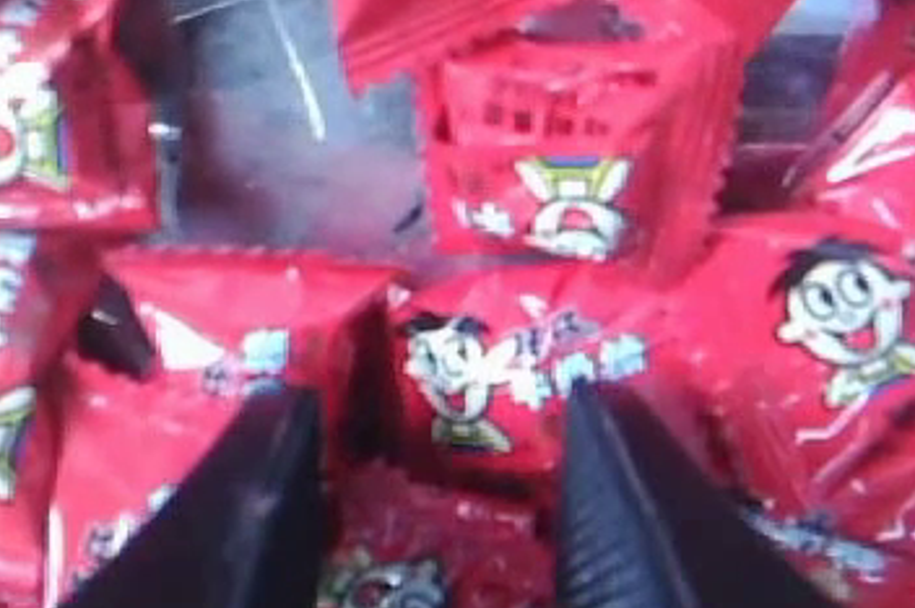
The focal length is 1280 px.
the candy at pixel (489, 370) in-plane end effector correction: 5 millimeters right; 3 millimeters up
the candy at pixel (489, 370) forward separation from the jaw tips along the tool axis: 13 millimeters
